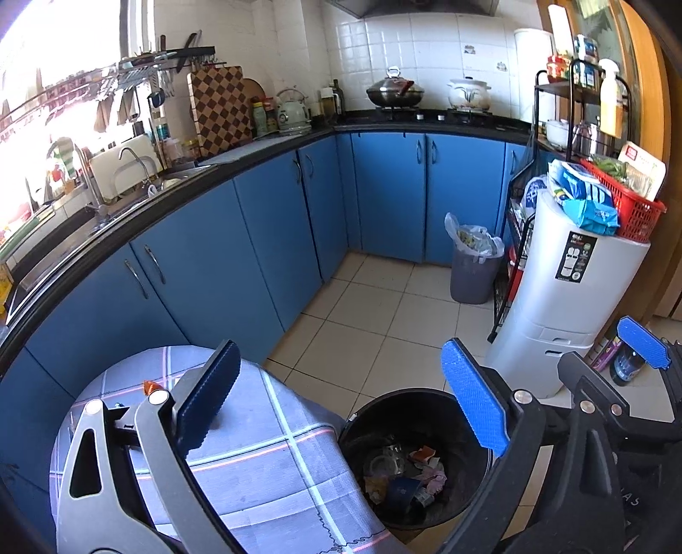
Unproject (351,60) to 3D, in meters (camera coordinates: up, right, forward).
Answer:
(1.408, 0.073, 1.313)

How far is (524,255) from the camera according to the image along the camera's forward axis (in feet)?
2.29

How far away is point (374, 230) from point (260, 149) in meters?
0.81

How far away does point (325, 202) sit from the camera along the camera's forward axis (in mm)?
1233

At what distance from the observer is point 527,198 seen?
634mm

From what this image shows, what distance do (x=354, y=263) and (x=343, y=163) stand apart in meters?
0.58

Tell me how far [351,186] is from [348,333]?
748 millimetres

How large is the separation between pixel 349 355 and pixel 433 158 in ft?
3.08

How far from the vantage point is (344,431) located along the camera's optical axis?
1.053 ft

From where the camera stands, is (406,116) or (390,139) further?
(406,116)

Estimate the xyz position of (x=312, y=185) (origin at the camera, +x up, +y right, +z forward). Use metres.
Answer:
(0.387, -0.118, 1.094)

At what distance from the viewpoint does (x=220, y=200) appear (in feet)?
2.24

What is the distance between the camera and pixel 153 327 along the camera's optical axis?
53.9 centimetres

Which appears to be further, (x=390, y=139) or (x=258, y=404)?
(x=390, y=139)

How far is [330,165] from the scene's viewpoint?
1.20 meters

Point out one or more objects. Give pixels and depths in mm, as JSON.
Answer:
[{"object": "black bin", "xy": [420, 458], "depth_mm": 415}]

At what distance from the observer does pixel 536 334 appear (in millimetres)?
587

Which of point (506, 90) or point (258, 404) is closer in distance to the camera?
point (258, 404)
